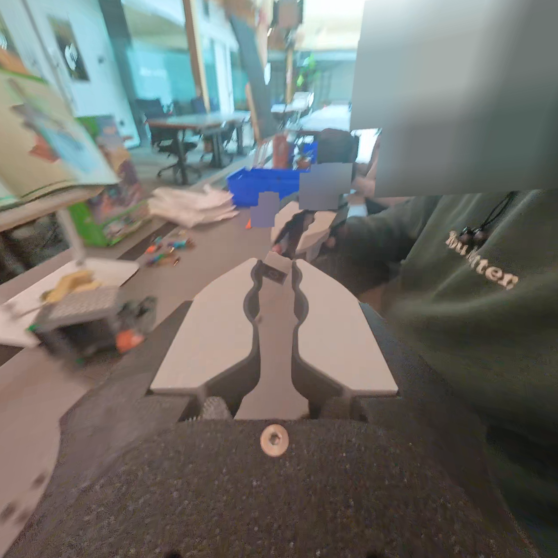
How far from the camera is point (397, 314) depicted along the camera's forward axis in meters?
0.359

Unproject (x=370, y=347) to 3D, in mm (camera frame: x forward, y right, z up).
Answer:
(76, 30, -22)

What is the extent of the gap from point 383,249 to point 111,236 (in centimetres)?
64.2

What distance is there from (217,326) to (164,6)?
7.462 meters

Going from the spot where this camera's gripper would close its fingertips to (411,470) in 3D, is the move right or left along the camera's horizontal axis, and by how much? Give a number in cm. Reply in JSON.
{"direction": "right", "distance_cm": 2.7}

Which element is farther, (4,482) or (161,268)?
(161,268)

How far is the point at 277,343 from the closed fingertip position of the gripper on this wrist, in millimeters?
248

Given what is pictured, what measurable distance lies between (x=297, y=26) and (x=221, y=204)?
9.475ft

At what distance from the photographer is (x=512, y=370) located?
195 mm

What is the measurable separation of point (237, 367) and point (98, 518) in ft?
0.121

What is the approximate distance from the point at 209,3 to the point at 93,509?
758.8cm

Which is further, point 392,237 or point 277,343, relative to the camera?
point 392,237

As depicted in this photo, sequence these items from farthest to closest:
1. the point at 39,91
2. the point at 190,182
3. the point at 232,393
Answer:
1. the point at 190,182
2. the point at 39,91
3. the point at 232,393

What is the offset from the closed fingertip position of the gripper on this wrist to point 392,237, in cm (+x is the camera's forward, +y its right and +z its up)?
(32.9, 23.0, 7.6)

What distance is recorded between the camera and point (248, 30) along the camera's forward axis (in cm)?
102.2

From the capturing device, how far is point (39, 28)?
359.2 centimetres

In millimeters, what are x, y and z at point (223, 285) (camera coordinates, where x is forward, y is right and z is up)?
(102, -24, -3)

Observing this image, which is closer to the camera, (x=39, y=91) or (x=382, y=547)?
(x=382, y=547)

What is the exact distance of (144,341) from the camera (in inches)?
2.98

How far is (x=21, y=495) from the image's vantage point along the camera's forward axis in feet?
0.725

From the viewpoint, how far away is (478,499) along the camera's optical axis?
4.5cm

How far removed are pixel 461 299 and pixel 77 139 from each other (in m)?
0.658

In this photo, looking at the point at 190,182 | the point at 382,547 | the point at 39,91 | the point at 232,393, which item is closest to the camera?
the point at 382,547

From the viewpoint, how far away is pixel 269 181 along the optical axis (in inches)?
29.16

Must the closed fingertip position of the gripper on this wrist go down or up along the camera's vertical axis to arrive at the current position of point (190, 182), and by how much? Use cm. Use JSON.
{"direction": "up", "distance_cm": 142.1}

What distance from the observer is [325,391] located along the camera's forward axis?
6.7 centimetres

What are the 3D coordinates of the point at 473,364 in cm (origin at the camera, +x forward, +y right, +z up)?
(22.5, 18.7, -8.2)
